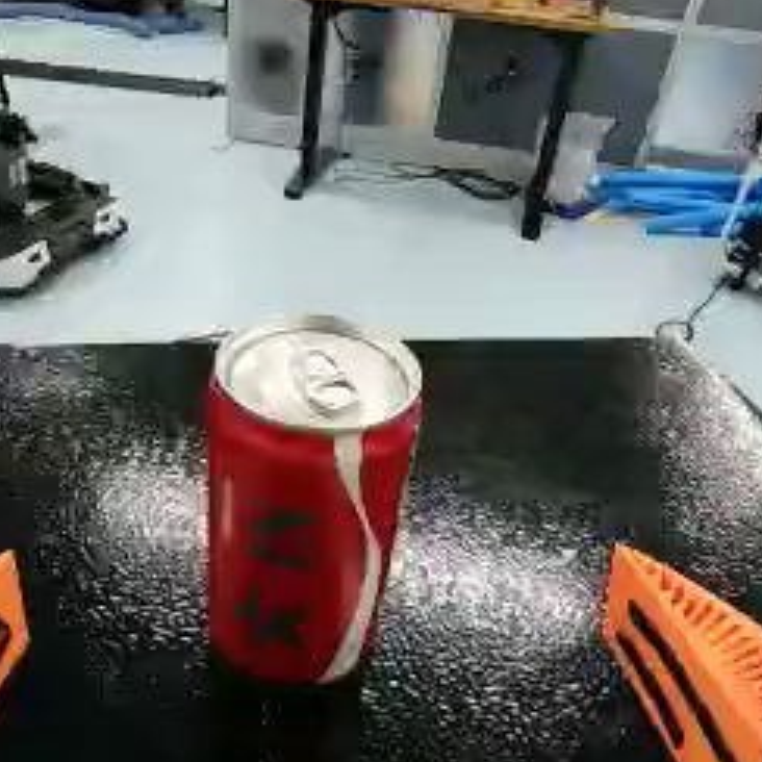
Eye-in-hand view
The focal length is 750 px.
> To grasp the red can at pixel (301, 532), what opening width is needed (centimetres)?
Around 5.3 cm.
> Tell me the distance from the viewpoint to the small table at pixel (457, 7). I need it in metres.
Around 2.134 m.
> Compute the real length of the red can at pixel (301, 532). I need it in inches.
Around 4.4 in.
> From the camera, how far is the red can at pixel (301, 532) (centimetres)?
Around 19.4 cm.
